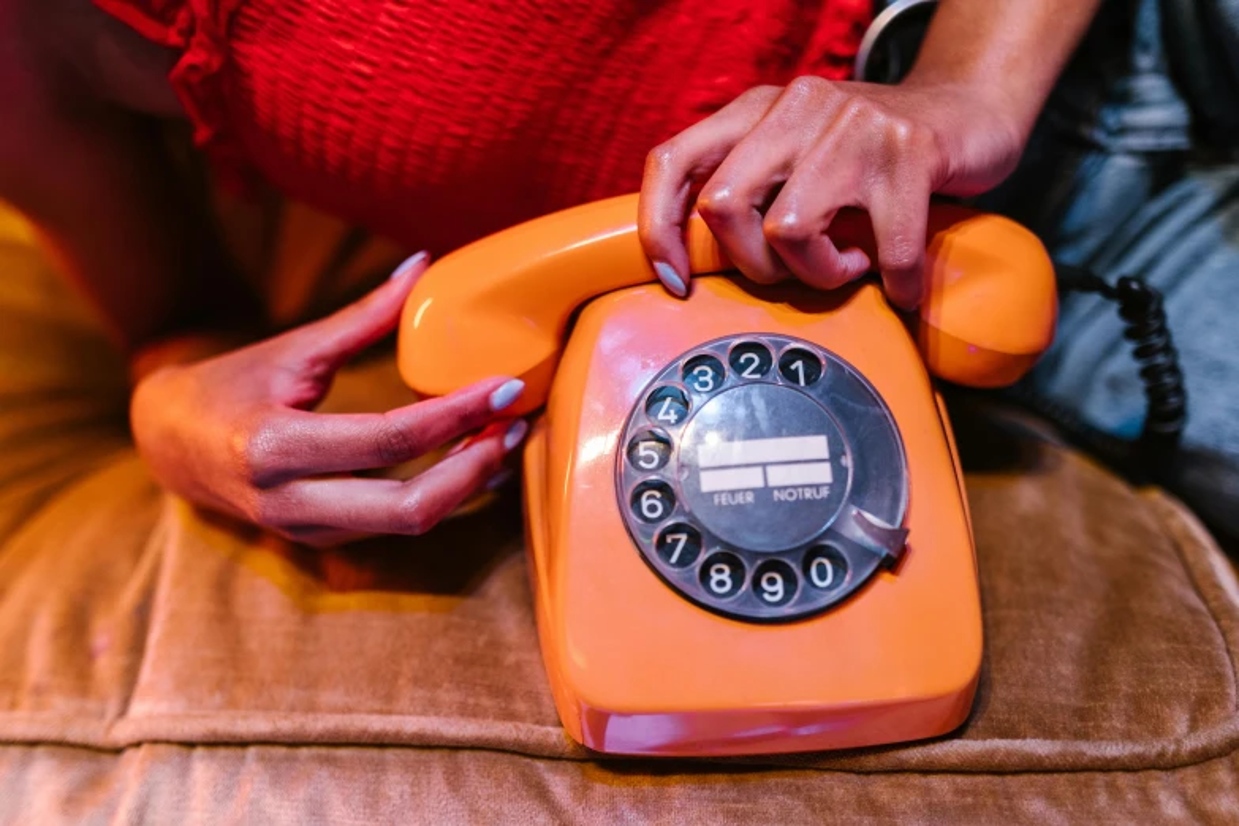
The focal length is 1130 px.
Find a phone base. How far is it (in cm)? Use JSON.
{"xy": [714, 657], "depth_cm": 36.3}
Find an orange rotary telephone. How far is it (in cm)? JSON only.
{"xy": [741, 475], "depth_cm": 37.8}
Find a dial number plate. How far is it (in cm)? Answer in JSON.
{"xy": [761, 477], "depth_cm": 37.8}
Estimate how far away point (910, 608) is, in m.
0.370
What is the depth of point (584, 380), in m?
0.398
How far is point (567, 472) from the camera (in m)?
0.385
